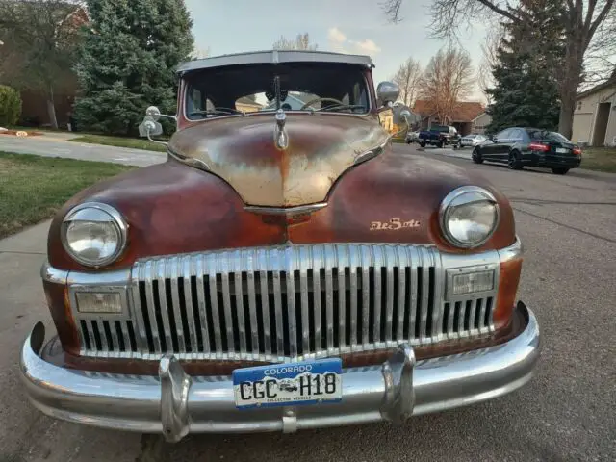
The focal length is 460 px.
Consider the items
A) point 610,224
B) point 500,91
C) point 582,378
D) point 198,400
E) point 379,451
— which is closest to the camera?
point 198,400

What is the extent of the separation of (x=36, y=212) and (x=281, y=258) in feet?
18.9

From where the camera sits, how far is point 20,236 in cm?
553

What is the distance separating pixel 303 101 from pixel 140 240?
2.03m

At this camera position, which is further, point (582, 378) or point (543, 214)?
point (543, 214)

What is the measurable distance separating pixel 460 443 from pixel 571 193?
918 cm

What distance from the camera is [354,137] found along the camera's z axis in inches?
93.7

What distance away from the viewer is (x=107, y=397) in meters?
1.71

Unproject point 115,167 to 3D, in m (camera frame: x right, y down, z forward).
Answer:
(-4.54, -1.48, 10.72)

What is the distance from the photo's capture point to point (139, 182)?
2.17m

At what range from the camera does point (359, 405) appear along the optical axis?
170cm

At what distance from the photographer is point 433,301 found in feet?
6.39

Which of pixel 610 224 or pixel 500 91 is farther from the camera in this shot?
pixel 500 91

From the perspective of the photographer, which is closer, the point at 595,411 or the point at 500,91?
the point at 595,411

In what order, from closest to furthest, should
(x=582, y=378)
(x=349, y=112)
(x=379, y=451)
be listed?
(x=379, y=451)
(x=582, y=378)
(x=349, y=112)

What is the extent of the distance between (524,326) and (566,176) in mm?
13537

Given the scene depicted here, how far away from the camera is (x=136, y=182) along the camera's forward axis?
2170 millimetres

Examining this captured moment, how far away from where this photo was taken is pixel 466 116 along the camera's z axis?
64500mm

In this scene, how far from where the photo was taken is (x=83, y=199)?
1.99 meters

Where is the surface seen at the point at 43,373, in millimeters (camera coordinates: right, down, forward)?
(-1061, 574, 1830)

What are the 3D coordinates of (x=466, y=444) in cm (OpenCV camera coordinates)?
(76, 102, 218)

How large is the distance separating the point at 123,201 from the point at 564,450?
7.50 ft

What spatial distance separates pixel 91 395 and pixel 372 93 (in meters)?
2.86
